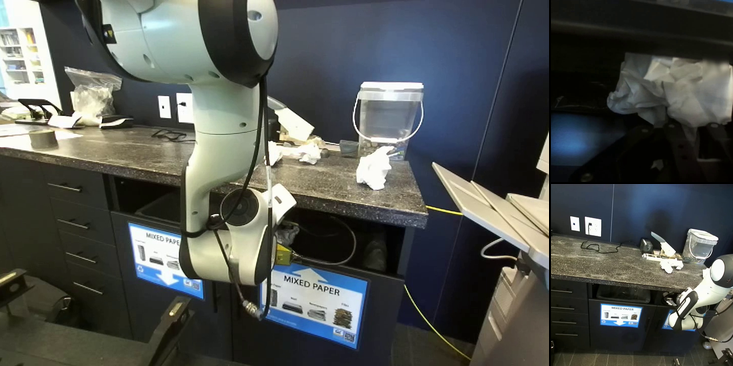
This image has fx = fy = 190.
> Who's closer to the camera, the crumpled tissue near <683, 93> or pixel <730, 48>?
Pixel <730, 48>.
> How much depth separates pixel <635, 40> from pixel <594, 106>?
About 37.3 cm.
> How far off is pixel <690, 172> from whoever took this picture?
About 7.6 cm.
